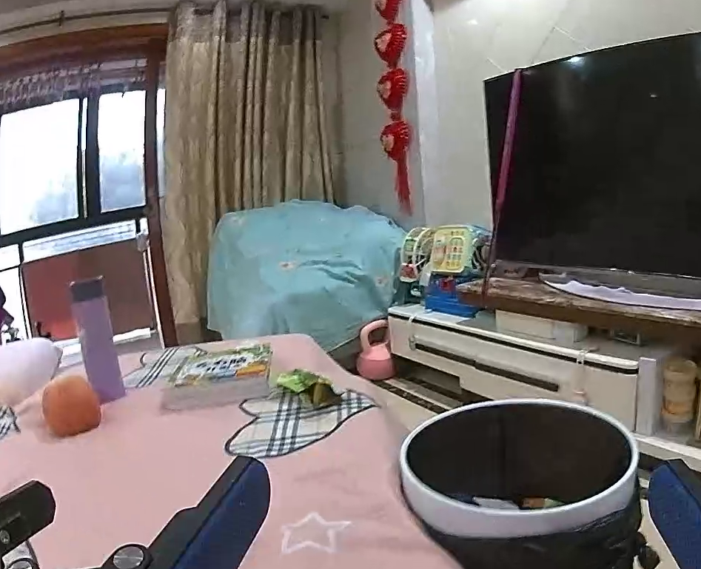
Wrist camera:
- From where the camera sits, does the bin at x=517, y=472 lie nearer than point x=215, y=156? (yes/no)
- yes
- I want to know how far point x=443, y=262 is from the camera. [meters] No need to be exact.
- It's roughly 1.8 m from the lens.
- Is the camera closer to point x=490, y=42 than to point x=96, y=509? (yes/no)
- no
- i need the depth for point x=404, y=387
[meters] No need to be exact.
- 1.9 m.
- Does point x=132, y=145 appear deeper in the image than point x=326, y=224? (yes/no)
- yes
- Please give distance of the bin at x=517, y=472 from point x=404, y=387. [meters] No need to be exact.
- ~1.5 m
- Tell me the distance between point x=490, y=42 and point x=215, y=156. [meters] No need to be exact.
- About 1.6 m, straight-line.
